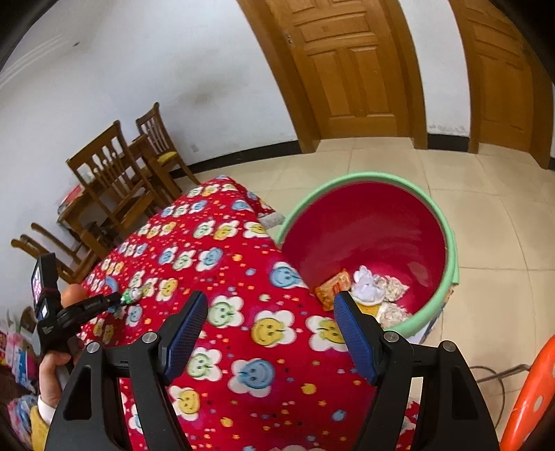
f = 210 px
The basin @ 451,239 and pixel 306,260 sit about 0.238 m from each other.
Looking through the camera, the basin @ 451,239 is about 0.180 m away.
The distance from pixel 171,358 to pixel 219,132 is 2.021 m.
Pixel 158,71 is at a depth of 1.339 m.
